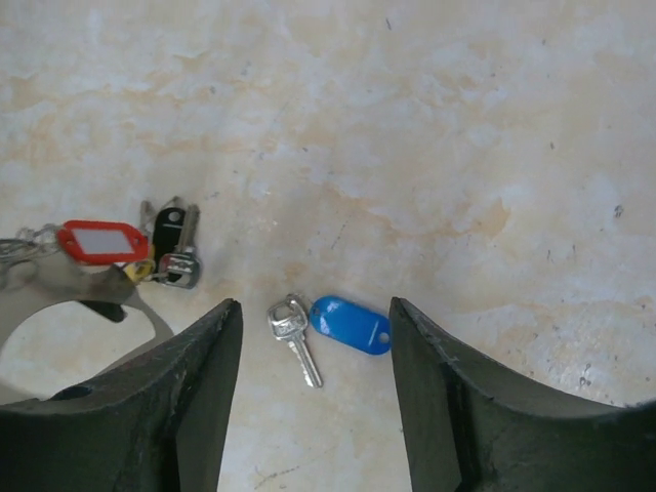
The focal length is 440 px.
Q: Estimate depth: the spot at pixel x=36, y=186. I need it in mm.
A: 326 millimetres
Q: How far away does the blue tag at pixel x=351, y=324 sit from the point where this was shot? I need it in mm.
A: 239 millimetres
Q: Estimate how far from the lens the spot at pixel x=422, y=433 is. I need it in mm.
A: 104 millimetres
